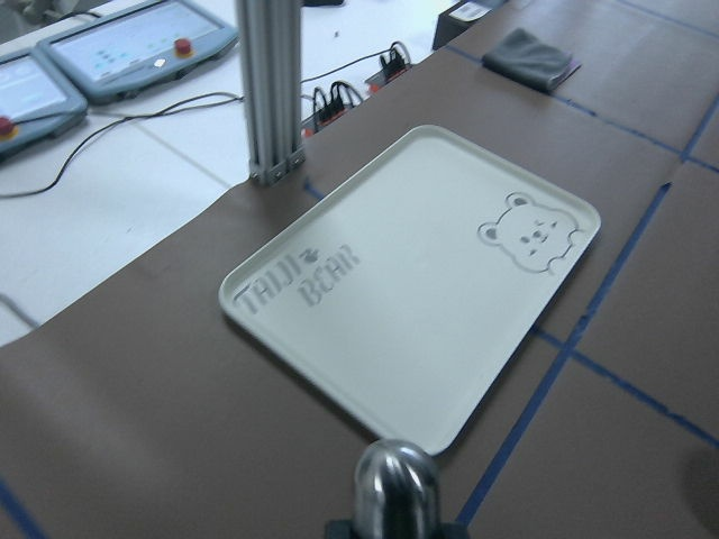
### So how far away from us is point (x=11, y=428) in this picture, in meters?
About 0.425m.

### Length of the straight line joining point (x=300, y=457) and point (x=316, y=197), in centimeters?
About 30.6cm.

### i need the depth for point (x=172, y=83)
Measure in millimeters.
About 920mm.

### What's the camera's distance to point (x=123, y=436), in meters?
About 0.426m.

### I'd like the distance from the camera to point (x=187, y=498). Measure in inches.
About 15.8in.

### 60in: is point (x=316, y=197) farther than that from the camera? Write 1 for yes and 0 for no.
0

